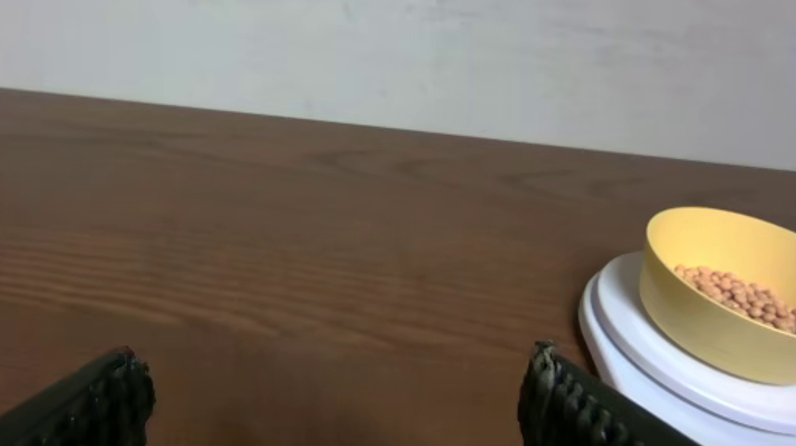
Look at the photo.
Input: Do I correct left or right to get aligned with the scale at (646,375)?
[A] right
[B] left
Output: [A] right
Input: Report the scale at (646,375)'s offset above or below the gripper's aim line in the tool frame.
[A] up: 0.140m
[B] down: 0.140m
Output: [B] down: 0.140m
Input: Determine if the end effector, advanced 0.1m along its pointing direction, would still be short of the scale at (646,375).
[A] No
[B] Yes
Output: [B] Yes
